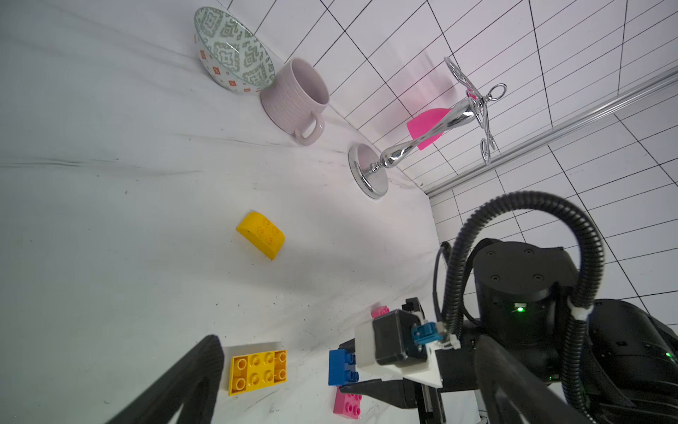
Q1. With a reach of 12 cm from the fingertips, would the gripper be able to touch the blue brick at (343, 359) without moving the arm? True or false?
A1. False

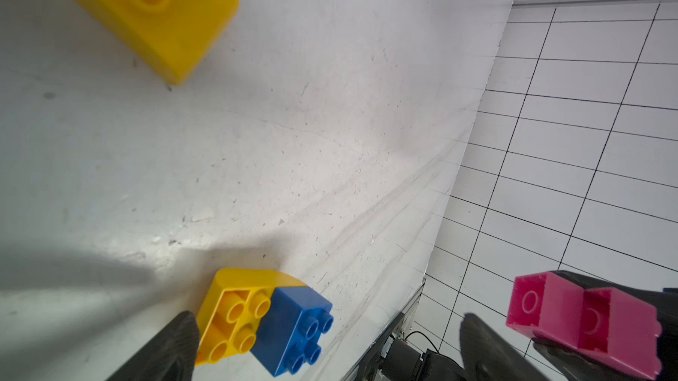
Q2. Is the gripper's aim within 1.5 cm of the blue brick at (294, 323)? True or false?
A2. False

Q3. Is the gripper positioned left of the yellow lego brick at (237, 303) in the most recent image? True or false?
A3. False

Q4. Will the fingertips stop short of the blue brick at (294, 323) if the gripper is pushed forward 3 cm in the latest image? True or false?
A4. False

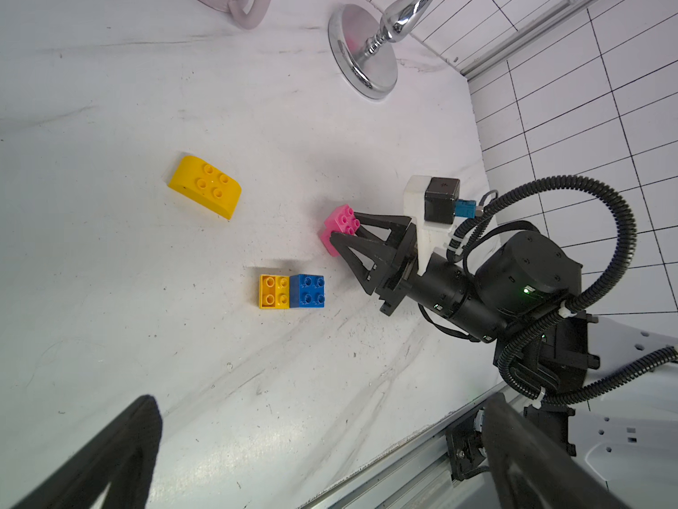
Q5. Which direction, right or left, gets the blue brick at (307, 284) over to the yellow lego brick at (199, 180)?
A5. Left

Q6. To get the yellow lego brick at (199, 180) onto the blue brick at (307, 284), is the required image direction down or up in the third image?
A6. Down

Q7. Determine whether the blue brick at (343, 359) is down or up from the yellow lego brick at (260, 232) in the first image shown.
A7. Down

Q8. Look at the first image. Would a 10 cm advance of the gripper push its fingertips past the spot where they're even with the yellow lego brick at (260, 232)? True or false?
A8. False

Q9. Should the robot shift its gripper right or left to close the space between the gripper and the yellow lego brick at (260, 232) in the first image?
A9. Left

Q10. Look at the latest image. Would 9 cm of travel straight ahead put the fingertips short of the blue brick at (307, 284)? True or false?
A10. True

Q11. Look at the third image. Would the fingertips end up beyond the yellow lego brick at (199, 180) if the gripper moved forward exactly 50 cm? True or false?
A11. True

